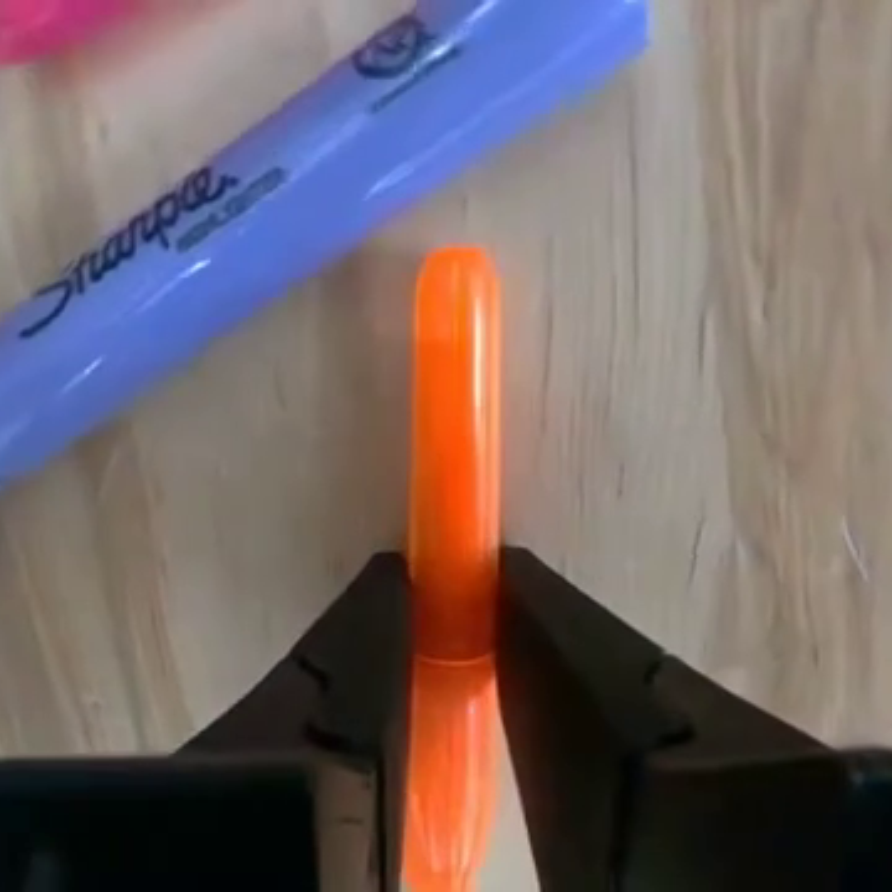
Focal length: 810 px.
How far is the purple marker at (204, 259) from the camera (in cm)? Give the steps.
True span ≈ 1.6 cm
Opposite edges: (161, 196), (244, 316)
Apparent span = √((244 - 161)² + (316 - 196)²) = 146 px
Depth = focal length · true span / apparent span = 810 · 1.6 / 146 = 8.9 cm
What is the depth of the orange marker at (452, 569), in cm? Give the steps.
True span ≈ 1.2 cm
Opposite edges: (408, 569), (500, 571)
Apparent span = √((500 - 408)² + (571 - 569)²) = 92 px
Depth = focal length · true span / apparent span = 810 · 1.2 / 92 = 10.6 cm
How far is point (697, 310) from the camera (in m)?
0.10
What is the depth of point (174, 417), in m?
0.11
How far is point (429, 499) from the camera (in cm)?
10.0
